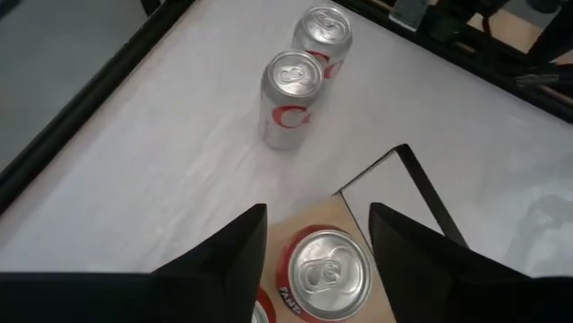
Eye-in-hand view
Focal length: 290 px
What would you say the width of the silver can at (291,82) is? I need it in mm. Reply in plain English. From the image, the width of the silver can at (291,82) is estimated at 55 mm.
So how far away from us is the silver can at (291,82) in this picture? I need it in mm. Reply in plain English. From the lens, the silver can at (291,82) is about 275 mm away.
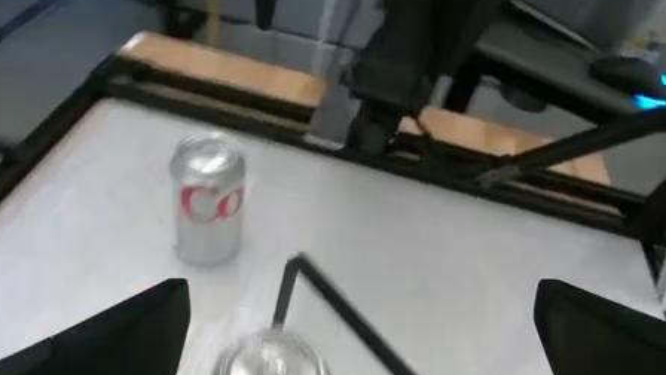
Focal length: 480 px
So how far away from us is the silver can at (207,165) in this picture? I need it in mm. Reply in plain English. From the lens, the silver can at (207,165) is about 401 mm away.
